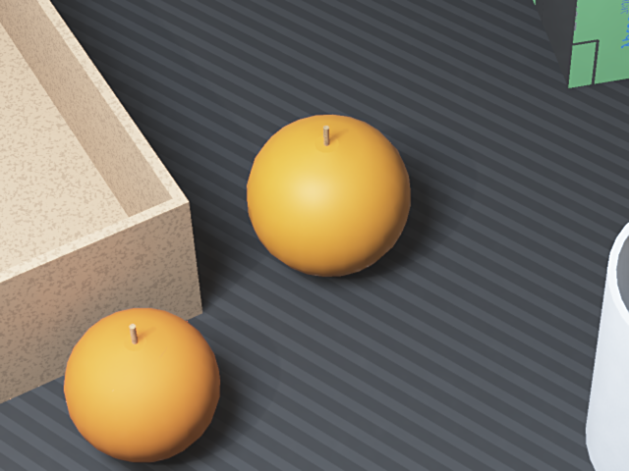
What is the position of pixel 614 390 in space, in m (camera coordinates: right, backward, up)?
(0.116, -0.734, -0.060)

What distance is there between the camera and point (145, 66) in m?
0.95

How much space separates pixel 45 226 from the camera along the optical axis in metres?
0.88

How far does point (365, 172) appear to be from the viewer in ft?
2.67

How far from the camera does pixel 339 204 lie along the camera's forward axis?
2.648ft

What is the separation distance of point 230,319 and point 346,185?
84 millimetres

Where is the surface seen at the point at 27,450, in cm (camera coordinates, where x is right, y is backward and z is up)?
(-12.1, -79.9, -9.1)

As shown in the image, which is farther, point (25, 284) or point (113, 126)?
point (113, 126)

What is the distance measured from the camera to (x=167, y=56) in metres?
0.95

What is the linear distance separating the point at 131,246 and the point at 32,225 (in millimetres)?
104

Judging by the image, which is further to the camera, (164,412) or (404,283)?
(404,283)

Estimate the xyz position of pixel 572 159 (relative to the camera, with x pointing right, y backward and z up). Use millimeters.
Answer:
(122, -897, 36)

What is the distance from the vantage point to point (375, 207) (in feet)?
2.67

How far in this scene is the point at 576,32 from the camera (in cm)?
89.8

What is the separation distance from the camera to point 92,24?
96.7 centimetres

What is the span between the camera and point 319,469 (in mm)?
789

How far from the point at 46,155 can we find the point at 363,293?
0.17 meters

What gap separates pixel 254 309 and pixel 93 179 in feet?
0.36

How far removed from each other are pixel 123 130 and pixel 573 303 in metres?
0.21

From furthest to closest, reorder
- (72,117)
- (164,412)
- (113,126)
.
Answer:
(72,117), (113,126), (164,412)

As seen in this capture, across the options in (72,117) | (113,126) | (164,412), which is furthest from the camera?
(72,117)

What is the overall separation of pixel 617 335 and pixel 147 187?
0.22 m

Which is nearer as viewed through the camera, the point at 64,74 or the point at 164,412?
the point at 164,412
